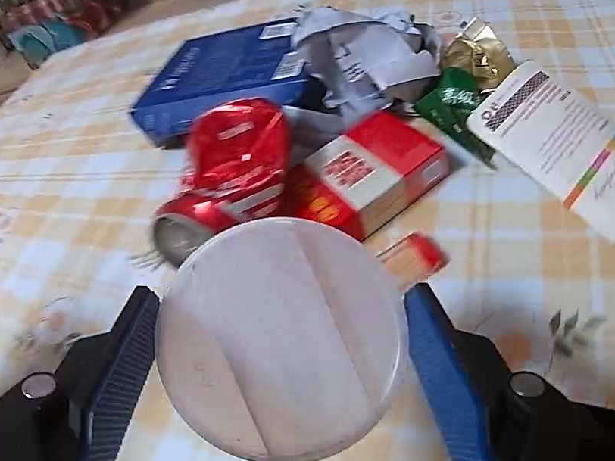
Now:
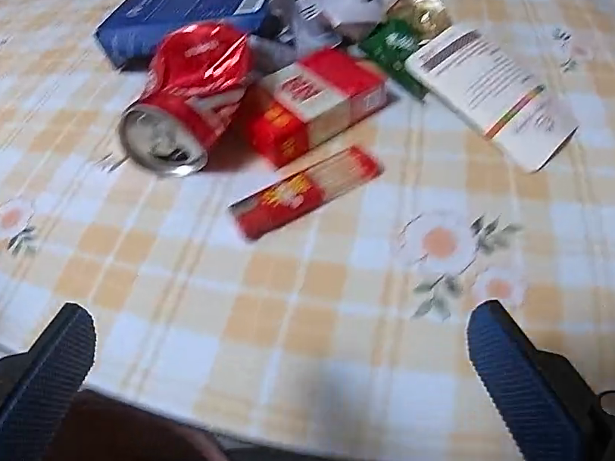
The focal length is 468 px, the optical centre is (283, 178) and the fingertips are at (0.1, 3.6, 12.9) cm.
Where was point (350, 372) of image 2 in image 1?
out of view
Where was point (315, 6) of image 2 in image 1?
[358, 65]
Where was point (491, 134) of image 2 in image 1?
[569, 202]
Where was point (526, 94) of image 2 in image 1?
[605, 146]
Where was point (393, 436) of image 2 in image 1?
out of view
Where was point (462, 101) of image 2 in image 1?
[534, 164]
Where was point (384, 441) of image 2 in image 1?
out of view
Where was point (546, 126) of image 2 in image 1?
out of view
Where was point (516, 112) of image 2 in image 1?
[595, 171]
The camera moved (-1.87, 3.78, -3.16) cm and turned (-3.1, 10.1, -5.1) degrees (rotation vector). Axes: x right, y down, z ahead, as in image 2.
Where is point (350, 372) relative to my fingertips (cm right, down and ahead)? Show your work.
In image 1: out of view, so can't triangulate
Estimated depth ~ 18.4 cm
Right of the camera ~ 2.8 cm
Down from the camera ~ 8.2 cm
Offset = (right, down, depth) - fingertips = (2.8, 8.2, 18.4) - (0.1, 3.6, 12.9) = (2.7, 4.6, 5.5) cm
Between the fingers? no
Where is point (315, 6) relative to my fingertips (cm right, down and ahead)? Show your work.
In image 1: (358, 65)
Lens distortion: too large to triangulate
Estimated depth ~ 31.4 cm
Right of the camera ~ 2.3 cm
Down from the camera ~ -12.1 cm
Offset = (right, down, depth) - fingertips = (2.3, -12.1, 31.4) - (0.1, 3.6, 12.9) = (2.2, -15.7, 18.5) cm
Between the fingers? no
